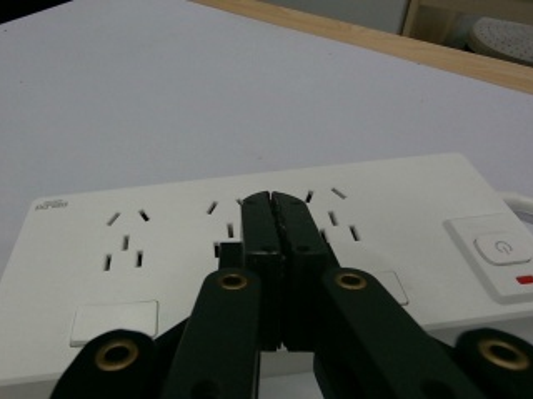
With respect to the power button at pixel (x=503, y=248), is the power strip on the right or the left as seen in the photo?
Left.
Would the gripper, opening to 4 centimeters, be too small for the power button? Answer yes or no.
No.
